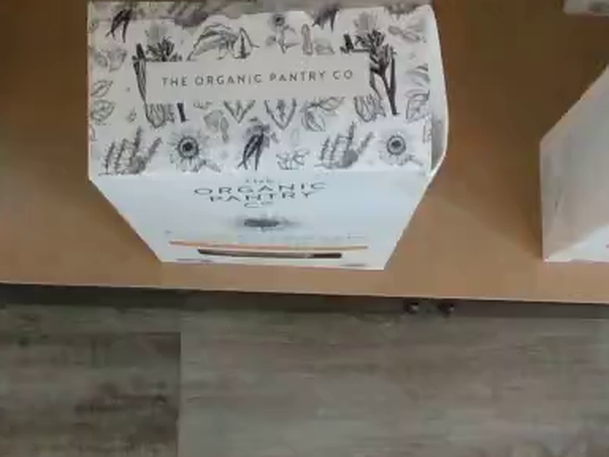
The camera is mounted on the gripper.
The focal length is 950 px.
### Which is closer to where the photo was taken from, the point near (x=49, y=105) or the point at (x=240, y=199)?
the point at (x=240, y=199)

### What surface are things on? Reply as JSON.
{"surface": "flat brown tabletop or shelf"}

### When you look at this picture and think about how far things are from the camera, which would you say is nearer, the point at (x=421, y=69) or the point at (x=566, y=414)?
the point at (x=421, y=69)

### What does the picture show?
A white carton with a black plant-patterned top stands on a brown surface, with another white object partly visible at the right.

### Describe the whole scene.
A white carton labelled The Organic Pantry Co, with black drawings of plants on top, stands on a brown surface. Part of another white object is at the right edge. Below the brown surface's edge is a grey, wood-look floor.

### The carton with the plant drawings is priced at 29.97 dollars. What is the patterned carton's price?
29.97 dollars

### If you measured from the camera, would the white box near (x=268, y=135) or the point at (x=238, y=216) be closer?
the white box near (x=268, y=135)

